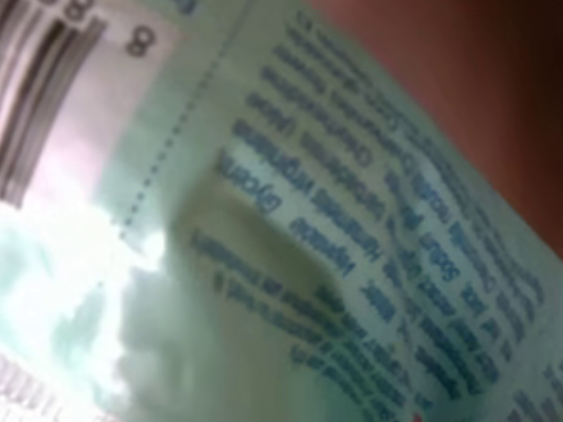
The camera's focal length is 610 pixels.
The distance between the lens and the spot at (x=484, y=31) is 0.160m.
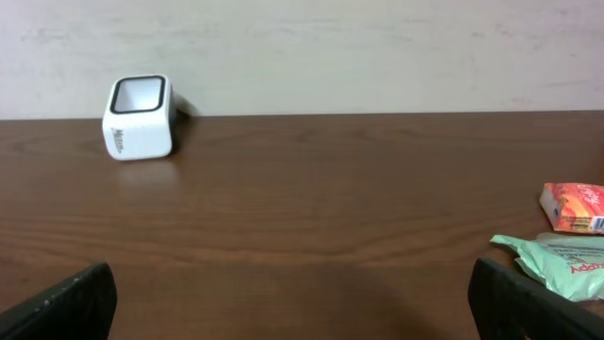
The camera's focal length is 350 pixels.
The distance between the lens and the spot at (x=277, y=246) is 0.344m.
